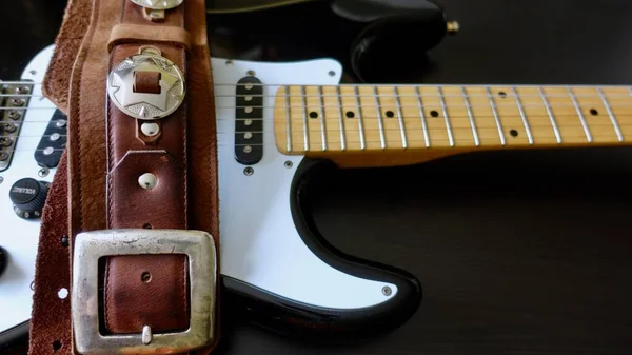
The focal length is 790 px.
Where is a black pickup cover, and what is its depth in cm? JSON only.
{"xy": [249, 121], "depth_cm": 69.3}
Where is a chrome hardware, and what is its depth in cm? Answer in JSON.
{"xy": [145, 99], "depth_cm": 63.1}
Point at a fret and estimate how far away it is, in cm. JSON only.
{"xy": [288, 120], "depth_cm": 69.3}
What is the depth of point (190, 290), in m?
0.600
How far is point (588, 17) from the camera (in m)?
0.922
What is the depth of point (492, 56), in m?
0.869
